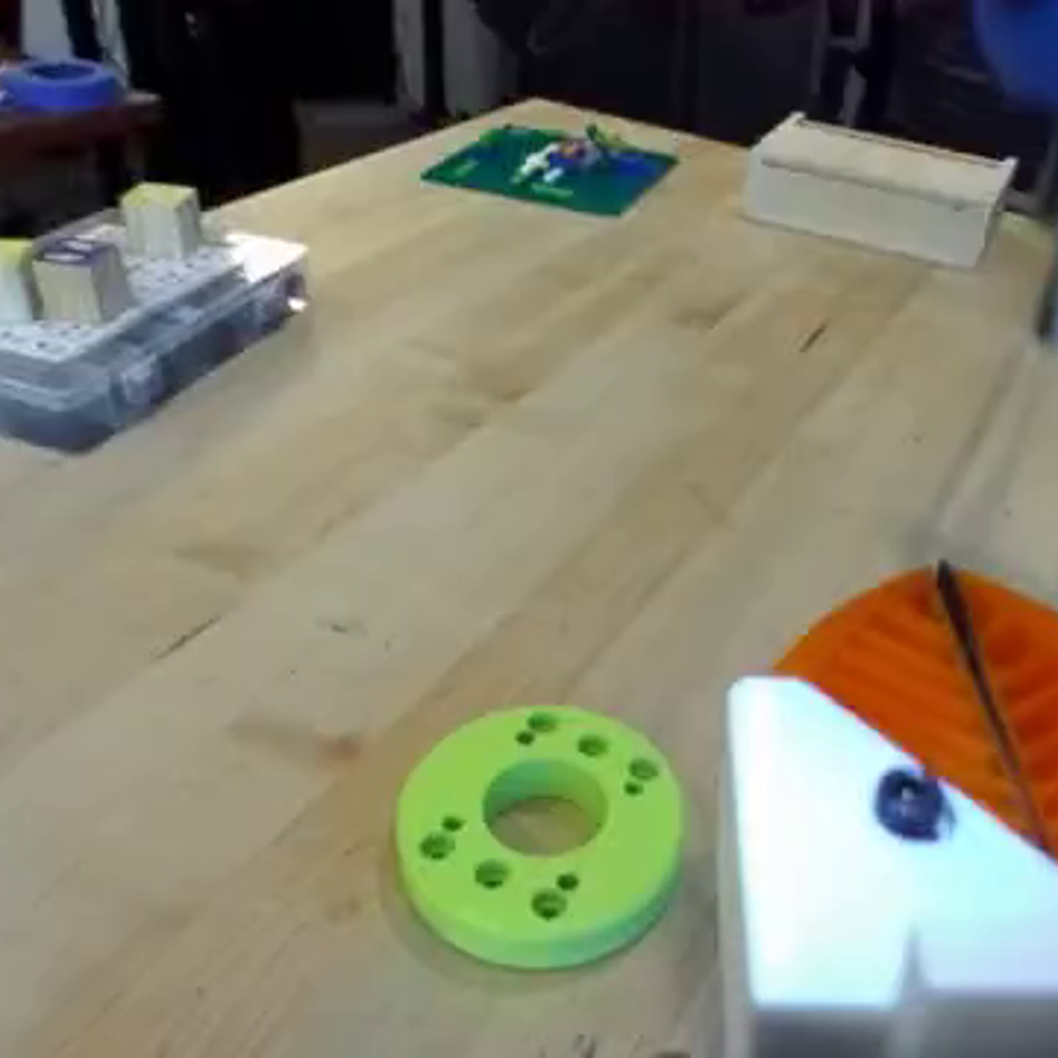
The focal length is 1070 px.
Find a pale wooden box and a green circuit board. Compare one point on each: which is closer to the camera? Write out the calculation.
Pale wooden box: at (883, 180), depth ≈ 84.7 cm
Green circuit board: at (551, 163), depth ≈ 95.8 cm
Comparison: 84.7 < 95.8
Closer to the camera: pale wooden box
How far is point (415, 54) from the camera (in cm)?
237.1
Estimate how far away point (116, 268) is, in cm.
54.8
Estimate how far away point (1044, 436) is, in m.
0.62
